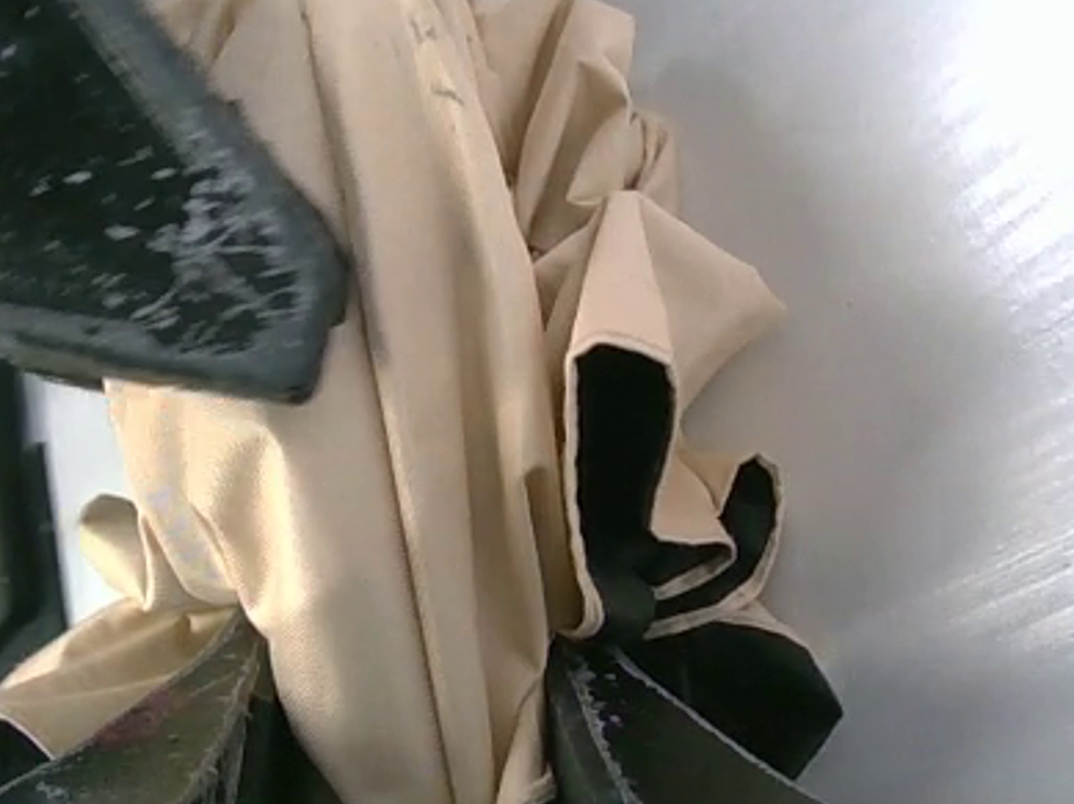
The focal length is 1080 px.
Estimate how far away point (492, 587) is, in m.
0.113
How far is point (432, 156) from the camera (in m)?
0.114
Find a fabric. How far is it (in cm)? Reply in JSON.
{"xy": [490, 484], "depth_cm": 11.3}
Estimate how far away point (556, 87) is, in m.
0.155
